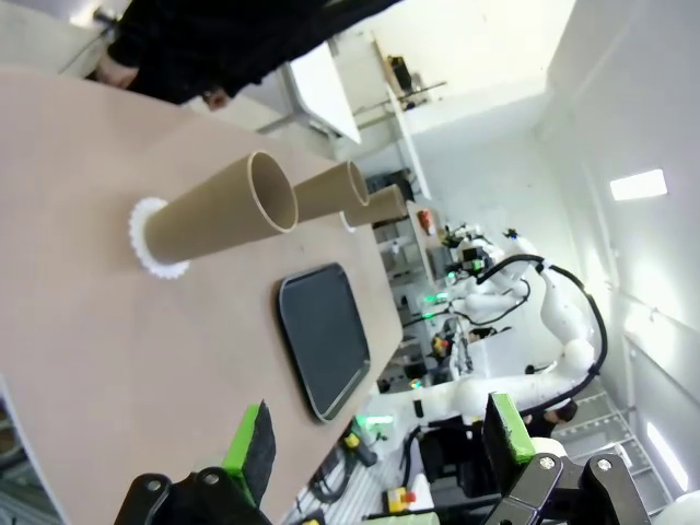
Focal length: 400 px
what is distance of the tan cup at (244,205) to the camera 343 millimetres
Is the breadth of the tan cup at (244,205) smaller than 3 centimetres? no
